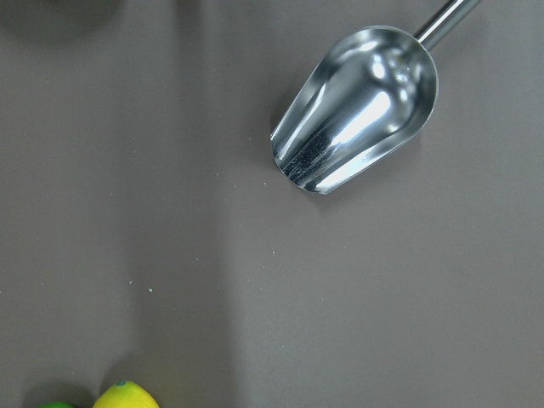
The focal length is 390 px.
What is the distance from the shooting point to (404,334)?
36.4 centimetres

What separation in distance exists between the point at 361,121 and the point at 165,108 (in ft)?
0.579

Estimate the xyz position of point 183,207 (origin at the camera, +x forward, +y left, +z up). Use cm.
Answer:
(36.1, 8.3, -0.5)

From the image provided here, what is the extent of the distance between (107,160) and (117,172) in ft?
0.047

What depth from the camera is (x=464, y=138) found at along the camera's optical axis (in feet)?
1.175

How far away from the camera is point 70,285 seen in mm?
364

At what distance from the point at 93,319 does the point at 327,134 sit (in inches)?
10.71

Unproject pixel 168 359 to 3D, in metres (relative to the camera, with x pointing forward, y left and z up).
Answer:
(0.365, 0.097, -0.146)

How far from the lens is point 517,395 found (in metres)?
0.365

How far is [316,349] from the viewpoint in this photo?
0.364 m

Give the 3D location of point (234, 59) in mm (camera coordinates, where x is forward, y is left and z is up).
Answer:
(357, 36, 130)

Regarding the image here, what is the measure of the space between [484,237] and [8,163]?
444 mm

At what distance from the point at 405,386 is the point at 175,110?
0.332 m

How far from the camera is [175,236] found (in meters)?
0.362

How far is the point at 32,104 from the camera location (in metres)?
0.359

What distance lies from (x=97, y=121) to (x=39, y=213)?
100 millimetres

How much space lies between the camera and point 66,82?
0.359m

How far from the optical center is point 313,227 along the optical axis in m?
0.361
